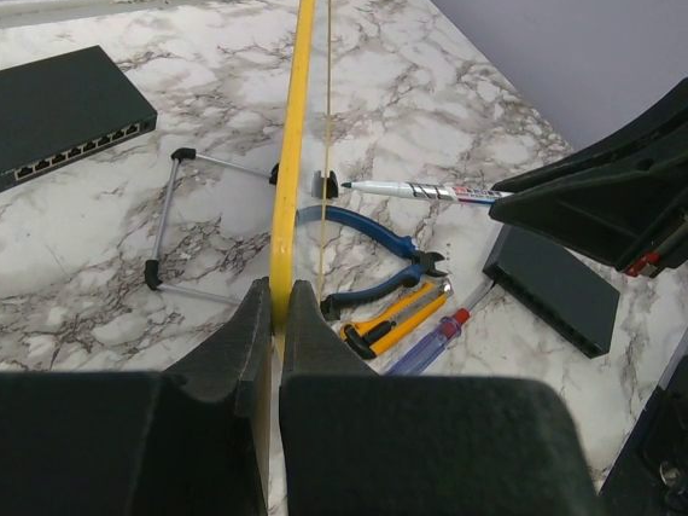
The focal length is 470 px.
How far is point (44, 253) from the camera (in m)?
0.37
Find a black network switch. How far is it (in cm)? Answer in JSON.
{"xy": [36, 117], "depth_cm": 40.7}
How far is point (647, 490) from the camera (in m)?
0.47
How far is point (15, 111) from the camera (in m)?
0.40
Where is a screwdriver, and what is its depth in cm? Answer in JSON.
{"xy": [435, 341], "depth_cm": 44.8}
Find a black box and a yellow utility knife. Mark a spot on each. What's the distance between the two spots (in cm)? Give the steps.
Black box: pixel (549, 293), depth ≈ 52.6 cm
Yellow utility knife: pixel (398, 317), depth ≈ 44.3 cm
Offset across the image ≈ 18.6 cm
Depth offset = 52.6 − 44.3 = 8.3 cm
Straight-line distance = √(offset across the image² + depth offset²) = √(18.6² + 8.3²) = 20.4 cm
